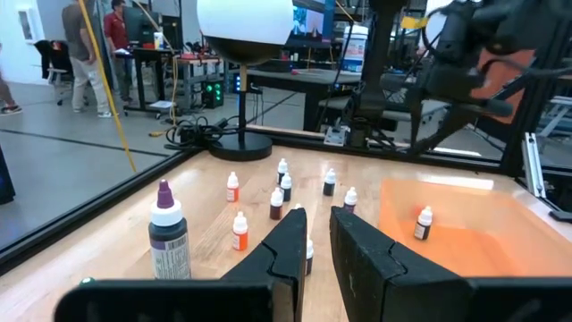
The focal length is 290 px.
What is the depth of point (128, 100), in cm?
447.8
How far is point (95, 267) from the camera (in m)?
0.318
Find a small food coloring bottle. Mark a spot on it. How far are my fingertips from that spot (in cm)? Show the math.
Where the fingertips would meet: at (315, 214), depth ≈ 11.0 cm
Small food coloring bottle: at (425, 217), depth ≈ 39.7 cm
Ahead = object depth − fingertip depth = 39.7 − 11.0 = 28.7 cm
Right of the fingertips ≈ 17.9 cm
Down from the fingertips ≈ 5.5 cm
Straight-line distance = √(ahead² + right² + down²) = √(28.7² + 17.9² + 5.5²) = 34.3 cm
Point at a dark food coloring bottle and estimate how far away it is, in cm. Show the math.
Location: (277, 199)
Edges: (275, 219), (278, 188)
Size in the image = √((278 − 275)² + (219 − 188)²) = 31 px
Real size ≈ 4.8 cm
Depth = focal length × real size ÷ size in the image = 290 × 4.8 ÷ 31 = 44.9 cm
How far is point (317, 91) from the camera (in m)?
1.137
